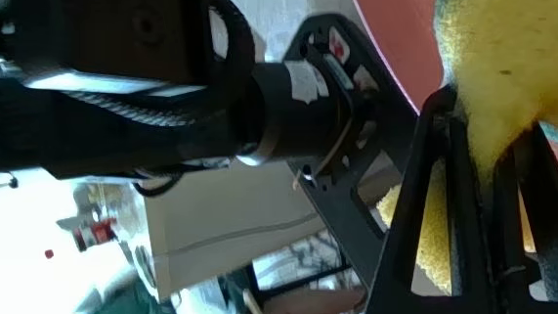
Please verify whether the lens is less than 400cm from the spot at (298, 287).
Yes
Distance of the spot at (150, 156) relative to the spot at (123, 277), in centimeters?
About 414cm
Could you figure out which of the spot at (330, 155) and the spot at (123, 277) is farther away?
The spot at (123, 277)
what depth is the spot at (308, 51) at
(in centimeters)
About 56cm
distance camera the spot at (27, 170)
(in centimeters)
About 41cm
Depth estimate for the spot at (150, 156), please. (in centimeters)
About 45cm
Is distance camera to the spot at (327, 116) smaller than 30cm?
No
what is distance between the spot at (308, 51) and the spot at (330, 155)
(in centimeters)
About 9cm
